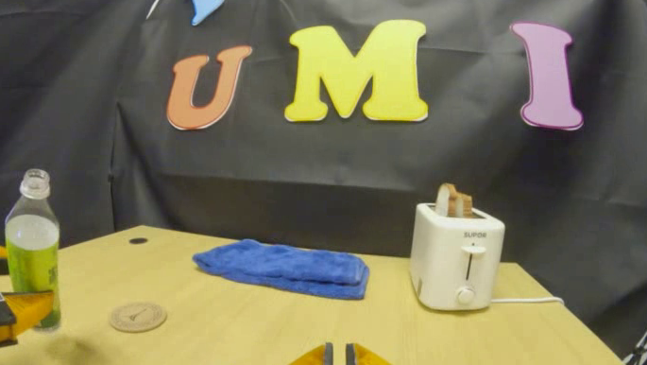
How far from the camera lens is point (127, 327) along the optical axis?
12.24 inches

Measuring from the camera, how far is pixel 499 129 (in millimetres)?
566

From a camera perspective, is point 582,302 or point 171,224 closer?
point 582,302

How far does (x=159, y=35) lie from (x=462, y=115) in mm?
1182

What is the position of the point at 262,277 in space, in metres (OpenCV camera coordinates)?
(-0.120, 0.202, 0.540)

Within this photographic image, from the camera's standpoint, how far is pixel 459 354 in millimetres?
294

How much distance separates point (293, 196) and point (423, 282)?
0.42 m

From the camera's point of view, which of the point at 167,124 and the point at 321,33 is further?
the point at 167,124

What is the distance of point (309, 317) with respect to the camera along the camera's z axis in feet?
1.36

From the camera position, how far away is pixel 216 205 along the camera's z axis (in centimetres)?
84.2

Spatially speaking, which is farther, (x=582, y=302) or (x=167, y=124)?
(x=167, y=124)

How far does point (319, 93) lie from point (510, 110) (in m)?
0.46

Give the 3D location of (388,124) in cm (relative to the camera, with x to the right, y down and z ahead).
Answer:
(14.8, -15.5, 67.5)

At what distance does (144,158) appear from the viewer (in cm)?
93.9

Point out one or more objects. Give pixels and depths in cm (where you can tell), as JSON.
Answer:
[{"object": "coaster", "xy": [137, 317], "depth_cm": 34.6}, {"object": "bottle", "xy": [32, 246]}]

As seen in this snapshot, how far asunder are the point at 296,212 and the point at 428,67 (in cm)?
51.8

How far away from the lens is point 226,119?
2.742 feet

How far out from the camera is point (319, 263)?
582mm
